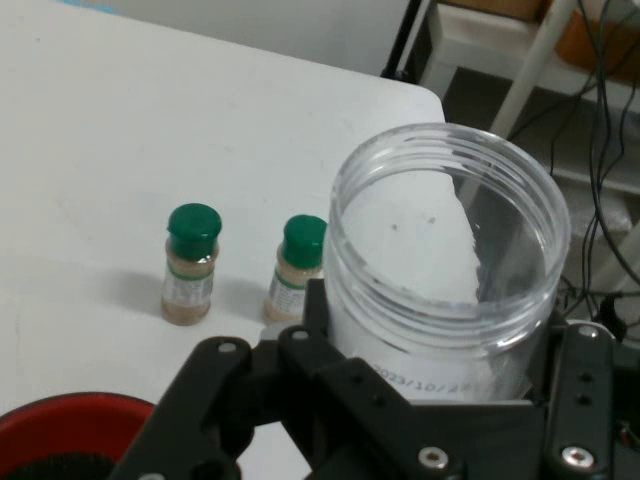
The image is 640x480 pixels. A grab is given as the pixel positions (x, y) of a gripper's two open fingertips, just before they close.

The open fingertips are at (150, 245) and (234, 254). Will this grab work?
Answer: Yes

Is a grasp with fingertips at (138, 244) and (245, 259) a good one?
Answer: Yes

